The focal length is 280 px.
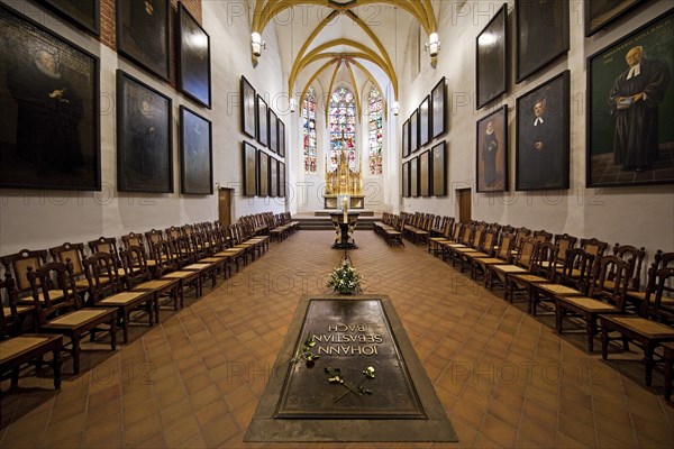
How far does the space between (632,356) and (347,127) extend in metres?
24.4

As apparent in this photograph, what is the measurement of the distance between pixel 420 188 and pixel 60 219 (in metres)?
12.3

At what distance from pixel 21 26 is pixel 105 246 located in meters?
3.02

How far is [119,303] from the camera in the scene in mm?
3207

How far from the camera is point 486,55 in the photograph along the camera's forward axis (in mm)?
7371

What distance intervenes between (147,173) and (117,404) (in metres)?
4.85

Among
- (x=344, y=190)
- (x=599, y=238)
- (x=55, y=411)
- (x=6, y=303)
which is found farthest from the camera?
(x=344, y=190)

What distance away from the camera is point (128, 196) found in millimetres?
5316

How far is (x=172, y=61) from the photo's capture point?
680cm

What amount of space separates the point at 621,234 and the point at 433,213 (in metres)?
8.13

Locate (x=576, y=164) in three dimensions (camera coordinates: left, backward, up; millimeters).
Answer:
(-3977, -4703, 997)

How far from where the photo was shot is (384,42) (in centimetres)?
1700

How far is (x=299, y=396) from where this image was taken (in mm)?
2230

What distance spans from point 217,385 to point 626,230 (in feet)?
17.1

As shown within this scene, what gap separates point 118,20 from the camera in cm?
503

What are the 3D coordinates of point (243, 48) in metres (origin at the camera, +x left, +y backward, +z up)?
(3.68, -11.12, 6.90)

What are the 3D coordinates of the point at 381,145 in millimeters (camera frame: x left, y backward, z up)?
(-3718, -23766, 6636)

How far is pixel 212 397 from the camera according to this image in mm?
2258

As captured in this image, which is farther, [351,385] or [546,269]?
[546,269]

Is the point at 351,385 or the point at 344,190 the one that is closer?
the point at 351,385

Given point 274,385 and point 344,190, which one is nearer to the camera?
point 274,385

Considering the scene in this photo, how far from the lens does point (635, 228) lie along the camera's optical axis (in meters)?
3.66

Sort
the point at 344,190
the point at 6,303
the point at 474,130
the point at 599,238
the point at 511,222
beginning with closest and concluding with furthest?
1. the point at 6,303
2. the point at 599,238
3. the point at 511,222
4. the point at 474,130
5. the point at 344,190
